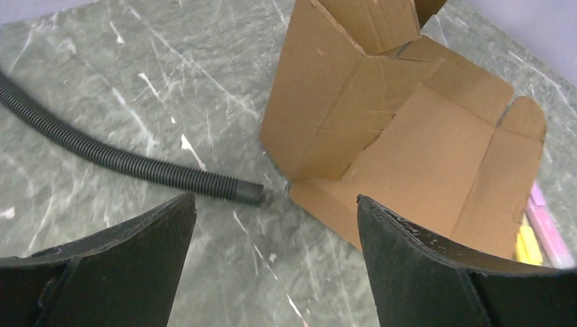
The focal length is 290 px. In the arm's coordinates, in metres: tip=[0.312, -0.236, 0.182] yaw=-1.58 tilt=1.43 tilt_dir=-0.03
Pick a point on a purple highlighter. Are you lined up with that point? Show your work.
Purple highlighter: at (539, 217)
Spot straight below the gripper: (257, 268)
Gap right in the picture ≈ 0.332 m
Gap up in the picture ≈ 0.066 m
Picture right, in the arm's axes = (cos(yaw), sin(yaw)) = (cos(-1.58), sin(-1.58)) = (-0.009, -1.000)
Picture up, in the arm's axes = (-sin(yaw), cos(yaw)) = (1.000, -0.009)
Move = gap right * picture right + gap up * picture up = 0.332 * (-0.009, -1.000) + 0.066 * (1.000, -0.009) = (0.063, -0.333) m
New position = tip + move = (0.312, -0.236) + (0.063, -0.333) = (0.375, -0.569) m
Distance to move = sqrt(0.063^2 + (-0.333)^2) = 0.339 m
Lined up (within 0.02 m)? 0.339 >= 0.02, so no
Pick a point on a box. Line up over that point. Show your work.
Box: at (397, 98)
Spot straight below the gripper: (257, 268)
Gap right in the picture ≈ 0.090 m
Gap up in the picture ≈ 0.095 m
Picture right, in the arm's axes = (cos(yaw), sin(yaw)) = (cos(-1.58), sin(-1.58)) = (-0.009, -1.000)
Picture up, in the arm's axes = (-sin(yaw), cos(yaw)) = (1.000, -0.009)
Move = gap right * picture right + gap up * picture up = 0.090 * (-0.009, -1.000) + 0.095 * (1.000, -0.009) = (0.094, -0.091) m
New position = tip + move = (0.312, -0.236) + (0.094, -0.091) = (0.406, -0.327) m
Distance to move = sqrt(0.094^2 + (-0.091)^2) = 0.131 m
Lined up to begin with (within 0.02 m)? 0.131 >= 0.02, so no
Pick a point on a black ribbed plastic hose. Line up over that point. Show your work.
Black ribbed plastic hose: at (177, 176)
Spot straight below the gripper: (257, 268)
Gap right in the picture ≈ -0.090 m
Gap up in the picture ≈ 0.083 m
Picture right, in the arm's axes = (cos(yaw), sin(yaw)) = (cos(-1.58), sin(-1.58)) = (-0.009, -1.000)
Picture up, in the arm's axes = (-sin(yaw), cos(yaw)) = (1.000, -0.009)
Move = gap right * picture right + gap up * picture up = -0.090 * (-0.009, -1.000) + 0.083 * (1.000, -0.009) = (0.084, 0.089) m
New position = tip + move = (0.312, -0.236) + (0.084, 0.089) = (0.396, -0.147) m
Distance to move = sqrt(0.084^2 + 0.089^2) = 0.122 m
Lined up to begin with (within 0.02 m)? 0.122 >= 0.02, so no
